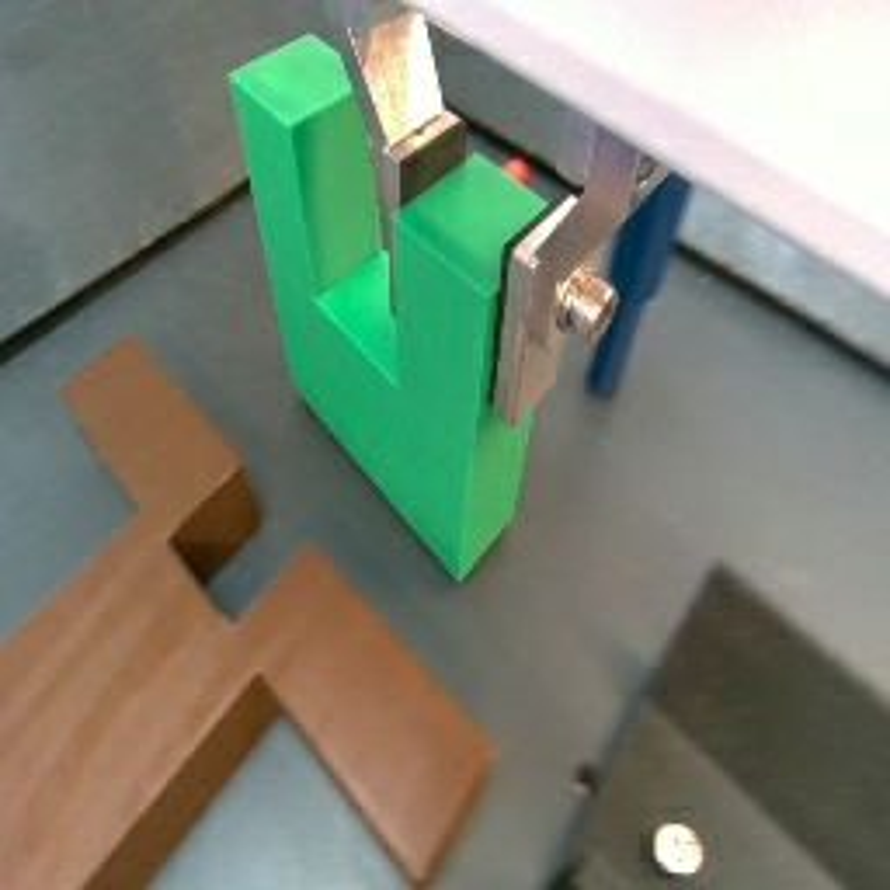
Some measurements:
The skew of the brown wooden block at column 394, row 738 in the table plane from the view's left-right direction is 40 degrees.
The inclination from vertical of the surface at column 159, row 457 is 89 degrees.
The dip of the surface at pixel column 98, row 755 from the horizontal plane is 0 degrees.
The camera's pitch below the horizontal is 52 degrees.
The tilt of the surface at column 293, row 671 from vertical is 90 degrees.
